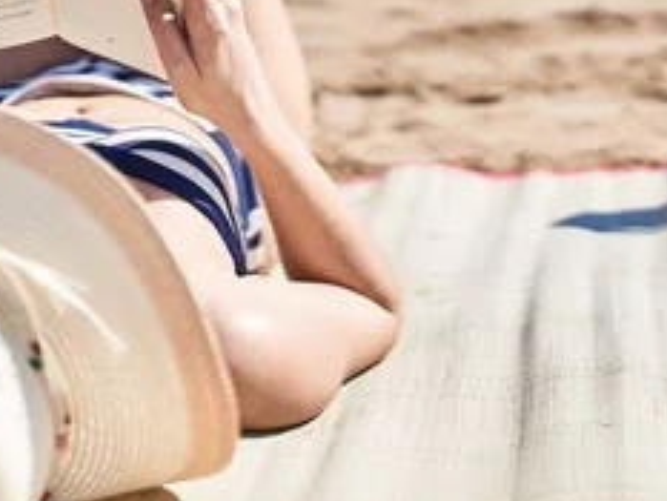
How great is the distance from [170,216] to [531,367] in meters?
0.55

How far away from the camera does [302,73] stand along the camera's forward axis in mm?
3070

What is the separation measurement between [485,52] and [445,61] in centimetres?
12

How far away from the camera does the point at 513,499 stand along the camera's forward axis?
7.48 ft

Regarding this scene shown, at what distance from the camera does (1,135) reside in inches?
80.4

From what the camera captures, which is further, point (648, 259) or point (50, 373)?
point (648, 259)

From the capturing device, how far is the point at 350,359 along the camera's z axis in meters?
2.61

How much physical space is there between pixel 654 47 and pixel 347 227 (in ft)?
8.04

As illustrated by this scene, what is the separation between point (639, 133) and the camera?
4119 mm

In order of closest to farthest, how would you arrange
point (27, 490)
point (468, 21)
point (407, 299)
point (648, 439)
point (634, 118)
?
point (27, 490) → point (648, 439) → point (407, 299) → point (634, 118) → point (468, 21)

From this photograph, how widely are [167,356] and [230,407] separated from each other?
0.09 metres

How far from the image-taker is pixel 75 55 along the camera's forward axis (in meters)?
3.04

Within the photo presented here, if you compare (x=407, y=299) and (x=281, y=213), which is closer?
(x=281, y=213)

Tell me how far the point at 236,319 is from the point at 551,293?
811 mm

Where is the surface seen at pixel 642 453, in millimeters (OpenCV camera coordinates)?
(363, 239, 2371)

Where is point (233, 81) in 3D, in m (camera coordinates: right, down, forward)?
(-0.12, -0.20, 2.31)

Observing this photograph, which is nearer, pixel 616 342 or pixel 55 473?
pixel 55 473

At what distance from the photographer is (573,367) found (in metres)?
2.67

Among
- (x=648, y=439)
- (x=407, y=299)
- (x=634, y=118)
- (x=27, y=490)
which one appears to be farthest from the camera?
(x=634, y=118)

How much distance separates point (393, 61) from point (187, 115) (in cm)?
221

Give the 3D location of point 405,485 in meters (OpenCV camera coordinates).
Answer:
(0.08, 0.27, 2.34)

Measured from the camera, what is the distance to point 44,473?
2.09 meters

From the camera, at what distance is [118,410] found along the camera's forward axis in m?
2.12
